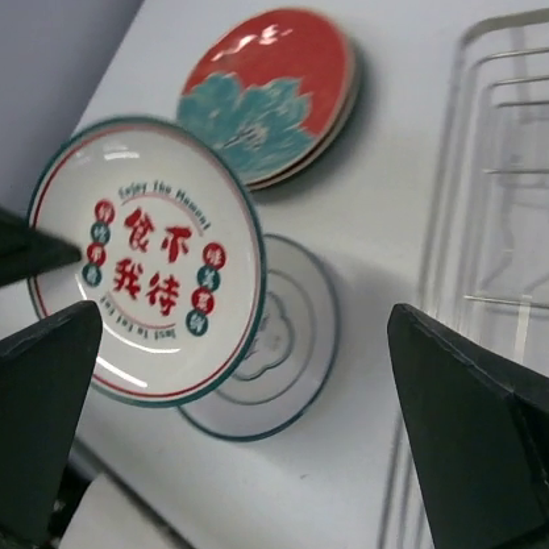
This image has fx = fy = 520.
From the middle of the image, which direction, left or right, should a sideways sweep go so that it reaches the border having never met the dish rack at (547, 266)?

Left.

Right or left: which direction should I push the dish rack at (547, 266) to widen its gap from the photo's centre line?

Right.

